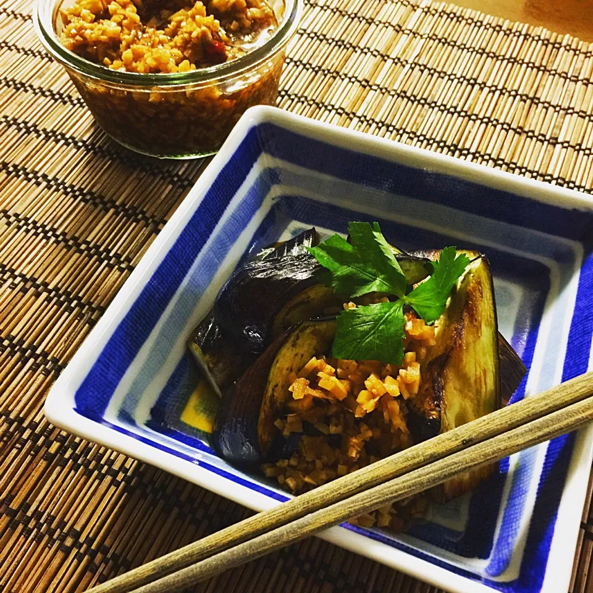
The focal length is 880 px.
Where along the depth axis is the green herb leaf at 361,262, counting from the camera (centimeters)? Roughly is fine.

Its depth is about 28cm.

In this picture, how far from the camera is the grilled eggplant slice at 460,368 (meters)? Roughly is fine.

I'd say 0.27m.

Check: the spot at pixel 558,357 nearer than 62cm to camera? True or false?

True

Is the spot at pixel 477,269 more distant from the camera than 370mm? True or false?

False

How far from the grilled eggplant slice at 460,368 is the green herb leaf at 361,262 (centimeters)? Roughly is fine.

It comes to 4cm.

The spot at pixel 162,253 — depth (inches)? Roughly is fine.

12in or so.

